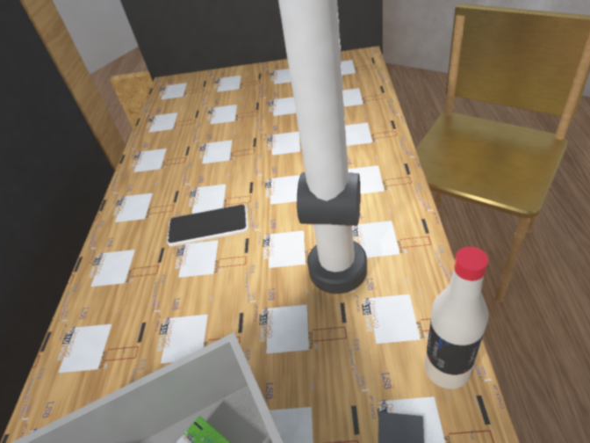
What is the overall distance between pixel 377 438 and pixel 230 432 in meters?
0.188

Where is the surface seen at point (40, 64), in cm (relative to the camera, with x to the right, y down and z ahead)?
(-70.8, -43.7, 124.1)

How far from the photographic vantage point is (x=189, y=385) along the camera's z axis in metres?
0.551

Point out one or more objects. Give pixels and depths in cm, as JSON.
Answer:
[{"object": "bottle", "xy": [457, 322], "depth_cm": 47.1}, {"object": "phone", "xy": [207, 225], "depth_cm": 84.3}]

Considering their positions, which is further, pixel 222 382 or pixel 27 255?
pixel 27 255

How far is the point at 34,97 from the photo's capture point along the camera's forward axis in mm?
1198

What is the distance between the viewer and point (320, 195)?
22.80 inches

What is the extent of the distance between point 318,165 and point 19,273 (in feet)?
2.909

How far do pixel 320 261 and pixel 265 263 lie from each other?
111mm

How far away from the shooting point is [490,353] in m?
1.458

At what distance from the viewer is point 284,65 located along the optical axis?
127.9 cm

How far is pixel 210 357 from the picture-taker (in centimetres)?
53.4

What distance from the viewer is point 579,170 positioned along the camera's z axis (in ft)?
6.525

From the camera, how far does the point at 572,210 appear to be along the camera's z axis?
6.015 ft

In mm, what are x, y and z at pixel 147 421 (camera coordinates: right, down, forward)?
(-186, 251, 558)

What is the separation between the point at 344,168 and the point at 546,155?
45.22 inches

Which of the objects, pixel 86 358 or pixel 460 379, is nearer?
pixel 460 379

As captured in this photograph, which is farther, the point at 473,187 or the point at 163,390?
the point at 473,187
